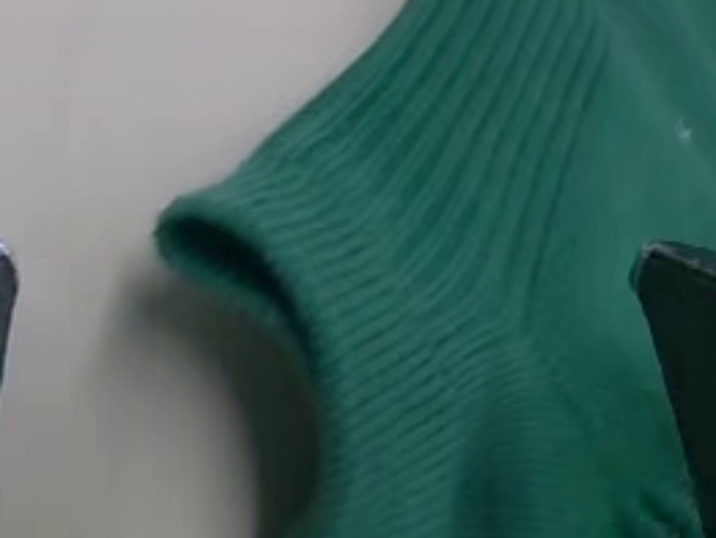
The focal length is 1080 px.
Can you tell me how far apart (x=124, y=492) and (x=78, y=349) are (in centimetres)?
1.4

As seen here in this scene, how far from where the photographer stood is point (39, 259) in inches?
3.89

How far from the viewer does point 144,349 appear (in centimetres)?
10.3

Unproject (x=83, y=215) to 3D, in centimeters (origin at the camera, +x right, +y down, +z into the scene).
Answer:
(-2.7, -0.5, 10.3)

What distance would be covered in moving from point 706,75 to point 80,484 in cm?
14.0

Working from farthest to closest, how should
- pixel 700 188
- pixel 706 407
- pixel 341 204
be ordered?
1. pixel 700 188
2. pixel 341 204
3. pixel 706 407

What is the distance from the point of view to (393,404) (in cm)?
11.8

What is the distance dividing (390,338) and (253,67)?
3.4cm

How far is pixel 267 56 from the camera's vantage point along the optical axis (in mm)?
122

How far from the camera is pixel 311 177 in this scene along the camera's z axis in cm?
12.0

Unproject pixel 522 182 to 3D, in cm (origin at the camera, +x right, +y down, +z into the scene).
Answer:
(2.2, -1.2, 14.7)

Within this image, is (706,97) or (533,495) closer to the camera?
(533,495)

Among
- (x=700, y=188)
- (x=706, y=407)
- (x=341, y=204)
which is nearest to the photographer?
(x=706, y=407)

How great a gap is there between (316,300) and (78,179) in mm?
28

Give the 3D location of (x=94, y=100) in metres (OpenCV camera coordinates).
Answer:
(-0.027, -0.017, 0.107)

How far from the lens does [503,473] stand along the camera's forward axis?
129 mm

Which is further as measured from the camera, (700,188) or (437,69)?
(700,188)

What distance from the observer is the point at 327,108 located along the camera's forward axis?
0.125 metres

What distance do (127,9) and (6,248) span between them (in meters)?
0.032

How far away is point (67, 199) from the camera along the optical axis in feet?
0.335

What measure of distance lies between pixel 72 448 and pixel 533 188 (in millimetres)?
77

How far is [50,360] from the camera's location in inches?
3.83
